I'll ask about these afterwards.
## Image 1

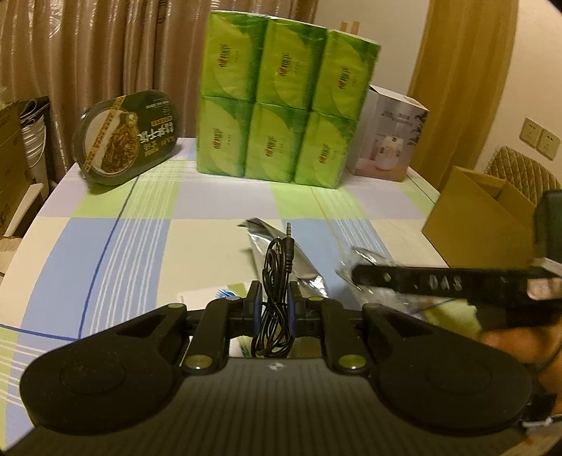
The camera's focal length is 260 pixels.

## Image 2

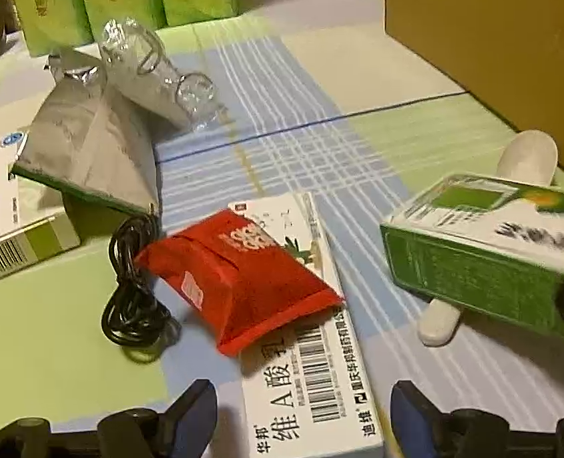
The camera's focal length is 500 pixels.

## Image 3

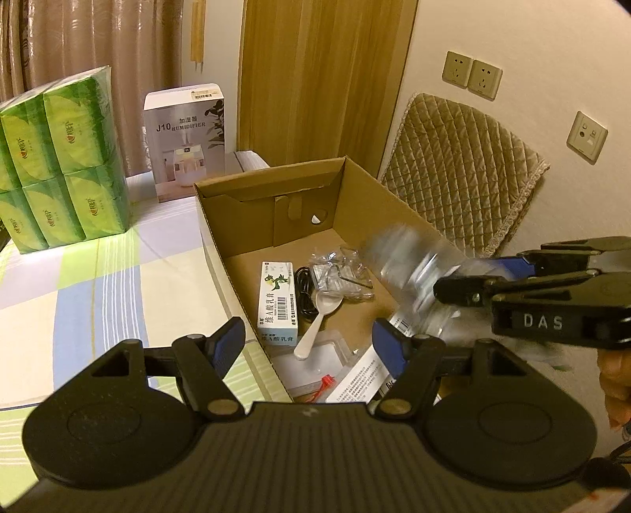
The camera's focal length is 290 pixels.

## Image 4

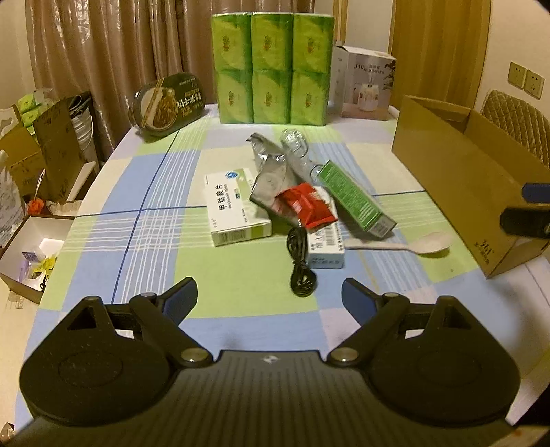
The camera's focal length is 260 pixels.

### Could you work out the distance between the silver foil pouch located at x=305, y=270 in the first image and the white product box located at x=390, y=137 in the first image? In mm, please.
400 mm.

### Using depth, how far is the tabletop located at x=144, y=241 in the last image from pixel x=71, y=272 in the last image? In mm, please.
114 mm.

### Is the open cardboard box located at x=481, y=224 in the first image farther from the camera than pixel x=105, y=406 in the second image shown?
Yes.

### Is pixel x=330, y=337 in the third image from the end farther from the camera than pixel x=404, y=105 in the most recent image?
No.

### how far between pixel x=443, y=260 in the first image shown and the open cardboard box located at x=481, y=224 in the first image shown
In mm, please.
92 mm.

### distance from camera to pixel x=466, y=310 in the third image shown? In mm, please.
164 mm.

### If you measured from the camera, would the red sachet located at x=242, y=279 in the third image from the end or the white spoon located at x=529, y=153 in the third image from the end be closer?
The red sachet.

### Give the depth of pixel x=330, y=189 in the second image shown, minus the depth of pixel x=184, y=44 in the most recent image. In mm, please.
-829 mm.

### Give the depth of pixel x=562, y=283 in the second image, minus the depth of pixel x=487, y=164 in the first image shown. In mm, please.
-618 mm.

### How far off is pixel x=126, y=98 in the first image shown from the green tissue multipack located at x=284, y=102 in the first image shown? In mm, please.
238 mm.

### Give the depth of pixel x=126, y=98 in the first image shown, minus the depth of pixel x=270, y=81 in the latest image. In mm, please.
-181 mm.

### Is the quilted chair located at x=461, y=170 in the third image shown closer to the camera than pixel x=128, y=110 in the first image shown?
No.

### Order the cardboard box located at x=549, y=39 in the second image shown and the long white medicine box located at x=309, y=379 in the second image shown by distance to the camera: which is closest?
The long white medicine box.

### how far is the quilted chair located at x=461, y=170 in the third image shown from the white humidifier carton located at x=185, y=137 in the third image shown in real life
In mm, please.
614 mm.

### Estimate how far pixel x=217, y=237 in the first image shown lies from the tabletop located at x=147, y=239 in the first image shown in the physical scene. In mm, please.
84 mm.

